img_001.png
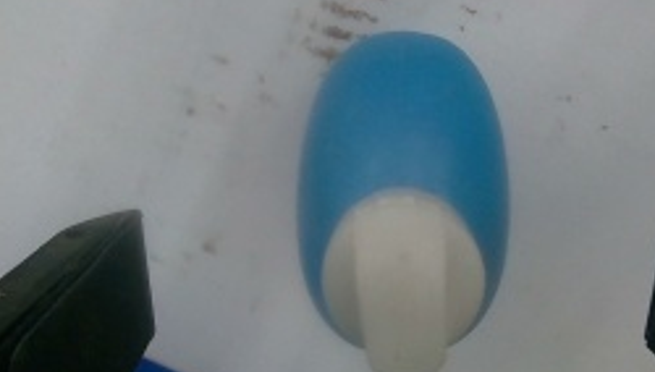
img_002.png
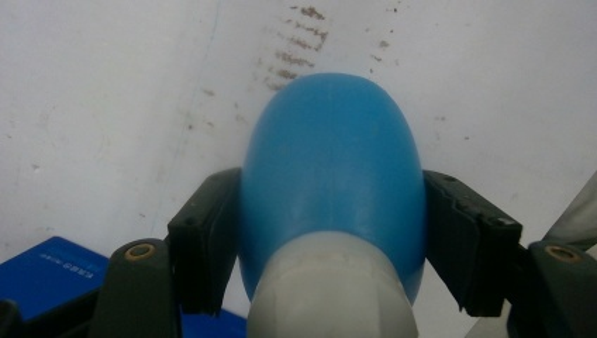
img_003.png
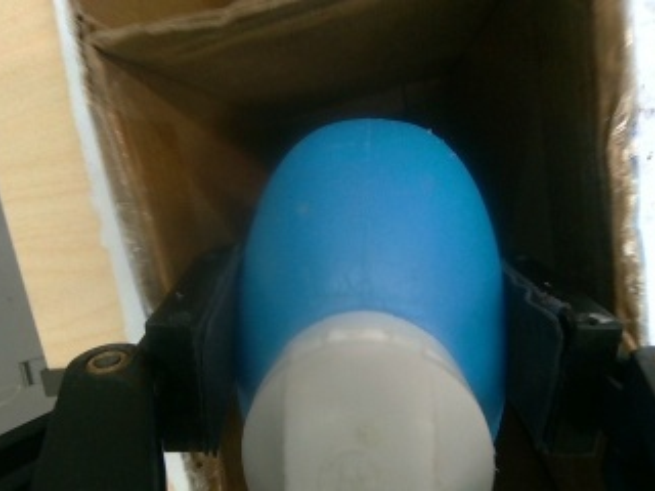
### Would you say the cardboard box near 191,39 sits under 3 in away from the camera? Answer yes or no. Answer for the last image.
No.

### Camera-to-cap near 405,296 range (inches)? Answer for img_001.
Approximately 4.1 in.

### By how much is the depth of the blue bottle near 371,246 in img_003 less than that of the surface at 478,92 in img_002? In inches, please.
5.5 in.

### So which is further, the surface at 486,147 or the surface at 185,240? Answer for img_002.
The surface at 486,147.

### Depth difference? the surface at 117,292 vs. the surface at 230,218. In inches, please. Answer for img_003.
Approximately 6.1 in.

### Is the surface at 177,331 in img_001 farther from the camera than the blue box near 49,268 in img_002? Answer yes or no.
Yes.

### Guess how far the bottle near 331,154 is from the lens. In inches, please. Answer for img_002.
Approximately 3.1 in.

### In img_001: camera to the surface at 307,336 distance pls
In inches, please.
Approximately 12.9 in.

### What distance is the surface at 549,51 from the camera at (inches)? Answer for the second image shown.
Approximately 8.1 in.

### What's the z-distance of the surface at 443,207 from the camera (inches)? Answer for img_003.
Approximately 3.4 in.

